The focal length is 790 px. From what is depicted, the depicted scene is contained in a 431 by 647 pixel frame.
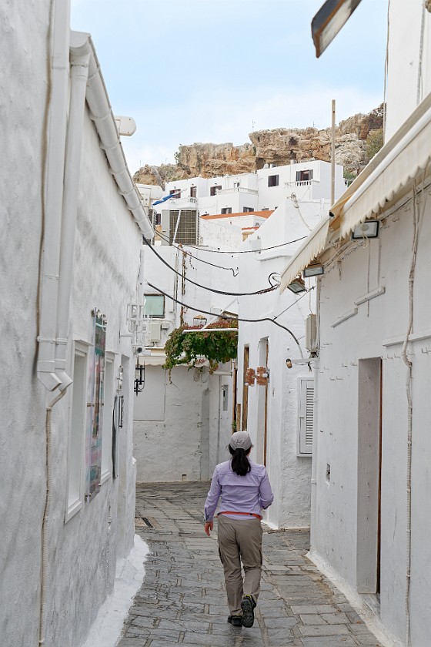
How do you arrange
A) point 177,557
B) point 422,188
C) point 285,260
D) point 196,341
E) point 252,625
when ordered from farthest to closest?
point 196,341
point 285,260
point 177,557
point 252,625
point 422,188

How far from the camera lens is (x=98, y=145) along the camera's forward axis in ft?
20.4

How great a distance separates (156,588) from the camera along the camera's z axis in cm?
847

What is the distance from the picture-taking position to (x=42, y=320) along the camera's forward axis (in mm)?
3988

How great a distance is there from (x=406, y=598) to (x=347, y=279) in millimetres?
3888

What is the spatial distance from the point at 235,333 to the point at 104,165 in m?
14.7

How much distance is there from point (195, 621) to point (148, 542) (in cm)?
492

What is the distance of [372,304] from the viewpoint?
7.55 m

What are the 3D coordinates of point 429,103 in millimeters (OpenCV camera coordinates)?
(1308, -1345, 4820)

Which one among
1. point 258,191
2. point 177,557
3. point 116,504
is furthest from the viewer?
point 258,191

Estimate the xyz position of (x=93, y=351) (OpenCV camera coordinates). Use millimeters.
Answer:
(-964, 222, 6219)

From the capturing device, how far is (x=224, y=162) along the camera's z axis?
72438 millimetres

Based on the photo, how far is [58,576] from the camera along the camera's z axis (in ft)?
15.9

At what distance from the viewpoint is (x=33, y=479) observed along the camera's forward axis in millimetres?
4043

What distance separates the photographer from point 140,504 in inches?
662

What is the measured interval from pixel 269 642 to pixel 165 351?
55.8 feet

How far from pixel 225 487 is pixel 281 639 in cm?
136

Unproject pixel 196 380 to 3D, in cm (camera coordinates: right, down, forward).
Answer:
(-57, 170, 2370)

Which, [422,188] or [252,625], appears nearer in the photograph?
[422,188]

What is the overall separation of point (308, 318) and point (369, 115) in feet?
206

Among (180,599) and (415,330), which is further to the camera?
(180,599)

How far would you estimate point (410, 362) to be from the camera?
236 inches
